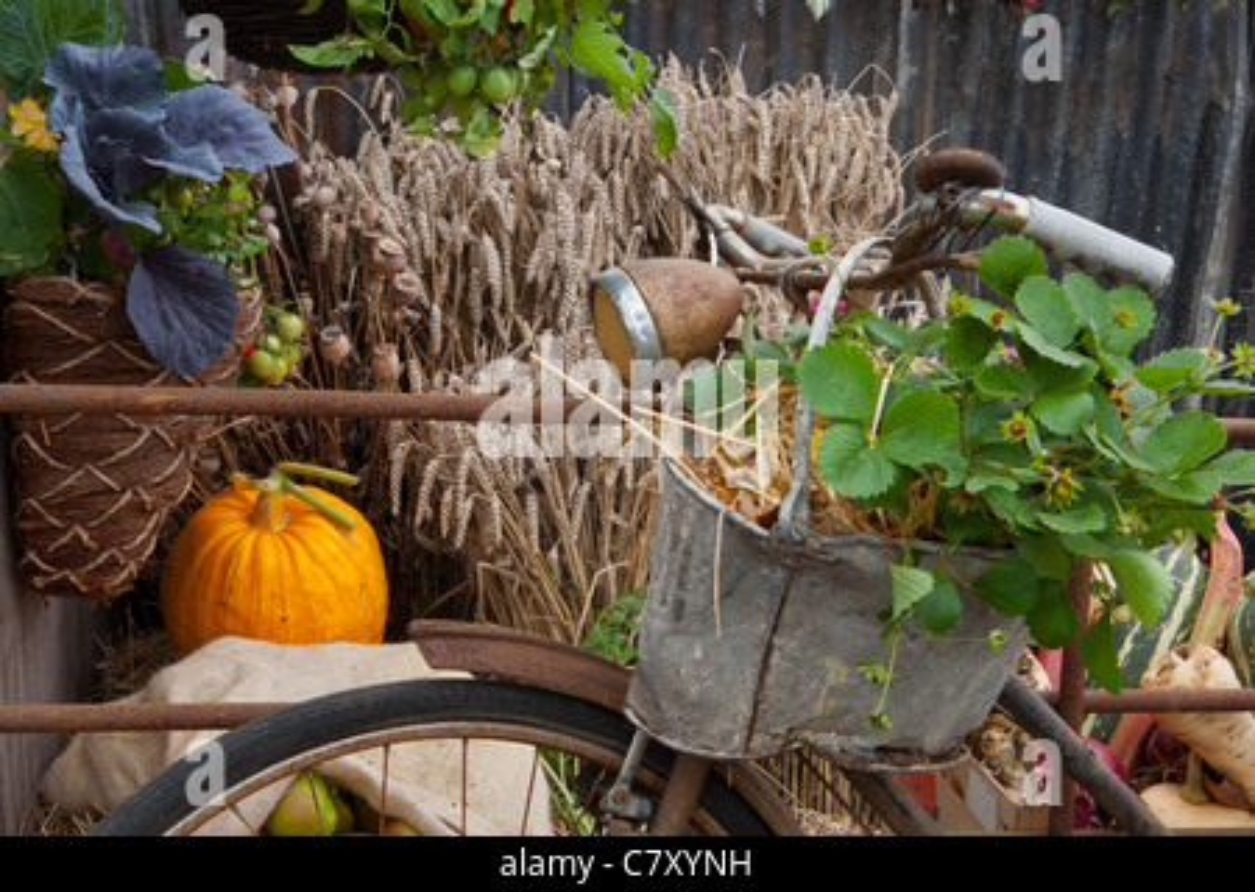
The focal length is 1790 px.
Question: Estimate the camera's range to the white cloth.
A) 3.4 ft B) 6.6 ft
Answer: B

Question: Along the viewing direction, how far away is the orange pumpkin?
A) 4.9 ft B) 7.5 ft
Answer: B

Question: which of the point at (561, 165) and the white handlebar grip does the camera see from farther away
A) the white handlebar grip B) the point at (561, 165)
Answer: B

Question: What is the depth value of the point at (57, 291)?
A) 9.2 ft B) 5.8 ft
Answer: B

Question: Is the point at (520, 533) less than 6 ft from the camera?
A) Yes B) No
Answer: B

Question: From the camera, how far is the point at (620, 522)?
A) 8.2 ft B) 2.6 ft C) 4.6 ft
Answer: A

